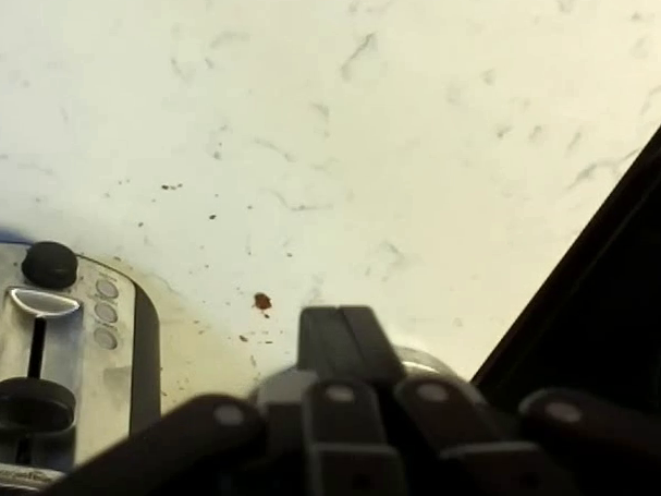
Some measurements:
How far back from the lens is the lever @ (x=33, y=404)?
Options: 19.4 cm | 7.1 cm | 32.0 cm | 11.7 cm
32.0 cm
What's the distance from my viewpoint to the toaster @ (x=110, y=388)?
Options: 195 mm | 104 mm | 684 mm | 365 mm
365 mm
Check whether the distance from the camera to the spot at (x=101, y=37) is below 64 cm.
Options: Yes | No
Yes
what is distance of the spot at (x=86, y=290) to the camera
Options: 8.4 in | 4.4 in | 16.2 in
16.2 in
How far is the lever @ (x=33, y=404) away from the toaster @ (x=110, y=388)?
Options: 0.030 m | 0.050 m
0.050 m
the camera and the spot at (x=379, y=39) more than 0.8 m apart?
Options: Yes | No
No
